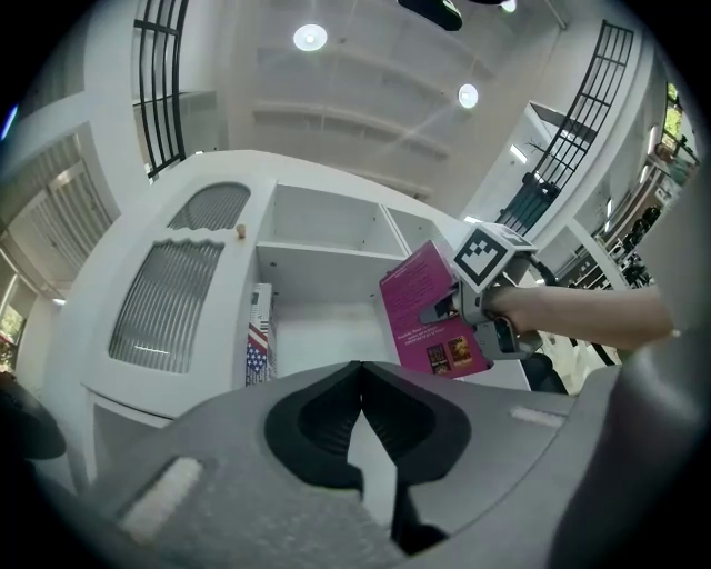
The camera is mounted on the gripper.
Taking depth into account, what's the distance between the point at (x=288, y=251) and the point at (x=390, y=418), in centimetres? 35.6 cm
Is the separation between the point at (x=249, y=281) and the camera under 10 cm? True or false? false
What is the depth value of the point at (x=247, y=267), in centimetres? 26.9 cm
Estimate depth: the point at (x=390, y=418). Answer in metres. 0.075 m
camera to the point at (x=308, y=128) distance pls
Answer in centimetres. 265.4 cm
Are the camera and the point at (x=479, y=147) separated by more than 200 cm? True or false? true
